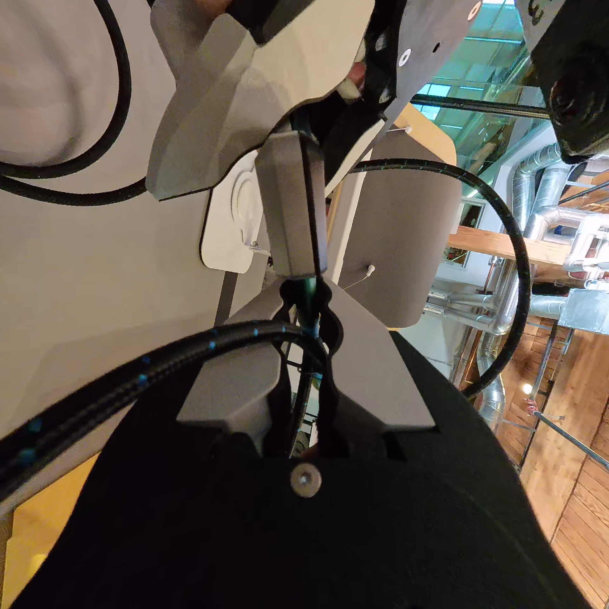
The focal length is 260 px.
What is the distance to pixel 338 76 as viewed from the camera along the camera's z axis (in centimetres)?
9.0

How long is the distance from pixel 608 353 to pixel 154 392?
361.8 cm

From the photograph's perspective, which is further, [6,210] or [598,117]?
[6,210]

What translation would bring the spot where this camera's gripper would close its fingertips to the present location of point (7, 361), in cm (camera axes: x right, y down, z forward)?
(-19.5, 5.2, 1.5)

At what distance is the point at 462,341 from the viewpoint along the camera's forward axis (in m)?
4.251

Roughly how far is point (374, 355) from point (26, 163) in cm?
22.5

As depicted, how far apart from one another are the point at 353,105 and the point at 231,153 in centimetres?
8.6

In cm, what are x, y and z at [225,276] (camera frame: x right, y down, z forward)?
(-12.9, -4.6, 42.0)

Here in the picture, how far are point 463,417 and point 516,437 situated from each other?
4.580 m

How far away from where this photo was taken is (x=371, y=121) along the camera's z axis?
13.1 cm

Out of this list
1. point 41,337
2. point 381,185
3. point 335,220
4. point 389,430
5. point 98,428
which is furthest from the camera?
point 381,185

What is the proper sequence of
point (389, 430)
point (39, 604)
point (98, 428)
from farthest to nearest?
1. point (98, 428)
2. point (389, 430)
3. point (39, 604)

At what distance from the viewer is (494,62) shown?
4488 mm

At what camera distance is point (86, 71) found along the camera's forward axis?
0.555ft

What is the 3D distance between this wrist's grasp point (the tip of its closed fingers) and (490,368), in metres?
0.139

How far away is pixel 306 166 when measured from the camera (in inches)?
2.80

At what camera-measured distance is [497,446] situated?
2.35 inches

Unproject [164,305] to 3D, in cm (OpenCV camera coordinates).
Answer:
(-16.3, 0.2, 29.7)

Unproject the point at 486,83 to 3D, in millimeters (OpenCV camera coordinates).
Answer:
(3083, -3750, 4338)

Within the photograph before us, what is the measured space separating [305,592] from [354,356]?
5.4cm

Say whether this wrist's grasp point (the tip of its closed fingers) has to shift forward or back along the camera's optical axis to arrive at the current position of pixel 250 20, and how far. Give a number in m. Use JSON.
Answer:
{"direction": "back", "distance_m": 0.089}

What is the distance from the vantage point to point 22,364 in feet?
0.579

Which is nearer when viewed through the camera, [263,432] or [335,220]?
[263,432]

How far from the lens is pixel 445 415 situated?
66 mm

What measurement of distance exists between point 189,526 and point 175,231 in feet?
0.973

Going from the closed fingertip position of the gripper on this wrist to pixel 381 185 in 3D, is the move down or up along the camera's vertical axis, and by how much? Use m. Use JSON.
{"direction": "up", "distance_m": 0.151}

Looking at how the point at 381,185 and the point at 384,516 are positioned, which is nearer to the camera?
the point at 384,516
